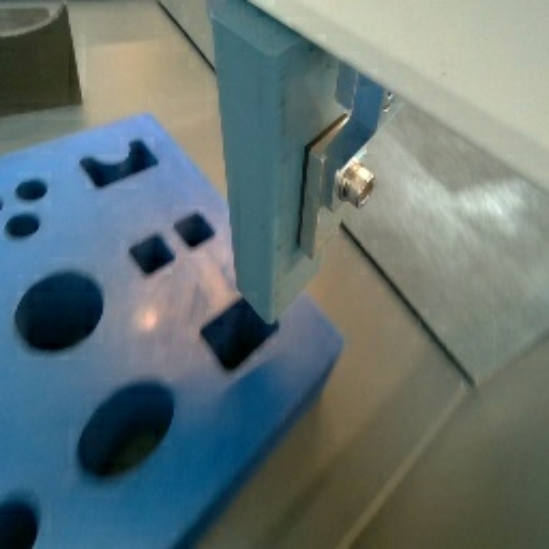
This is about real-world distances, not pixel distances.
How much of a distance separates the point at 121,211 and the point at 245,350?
113mm

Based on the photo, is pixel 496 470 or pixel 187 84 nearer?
pixel 496 470

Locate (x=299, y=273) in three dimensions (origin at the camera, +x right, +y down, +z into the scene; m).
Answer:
(0.014, -0.001, 0.153)

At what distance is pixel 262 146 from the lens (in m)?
0.11

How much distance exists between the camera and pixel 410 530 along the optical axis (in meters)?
0.17

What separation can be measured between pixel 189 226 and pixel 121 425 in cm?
11.0

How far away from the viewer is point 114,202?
23.1 centimetres

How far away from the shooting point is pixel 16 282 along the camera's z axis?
7.29 inches

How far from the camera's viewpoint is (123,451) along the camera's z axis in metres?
0.19

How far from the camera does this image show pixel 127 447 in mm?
195

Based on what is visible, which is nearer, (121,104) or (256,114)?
(256,114)

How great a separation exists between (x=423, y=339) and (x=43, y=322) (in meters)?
0.28

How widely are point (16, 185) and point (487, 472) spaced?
1.010ft

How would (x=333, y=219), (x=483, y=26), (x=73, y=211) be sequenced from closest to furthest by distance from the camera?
(x=483, y=26) → (x=333, y=219) → (x=73, y=211)

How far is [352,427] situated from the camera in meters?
0.23

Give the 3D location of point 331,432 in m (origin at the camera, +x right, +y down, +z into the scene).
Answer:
(0.043, 0.080, 0.230)

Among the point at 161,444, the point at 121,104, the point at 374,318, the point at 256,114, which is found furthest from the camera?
the point at 121,104

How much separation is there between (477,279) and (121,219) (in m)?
0.28

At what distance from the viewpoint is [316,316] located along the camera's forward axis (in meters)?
0.21

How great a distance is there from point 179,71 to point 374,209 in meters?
0.30

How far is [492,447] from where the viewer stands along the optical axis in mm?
183

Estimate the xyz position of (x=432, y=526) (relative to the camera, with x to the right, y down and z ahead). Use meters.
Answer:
(0.080, 0.092, 0.162)
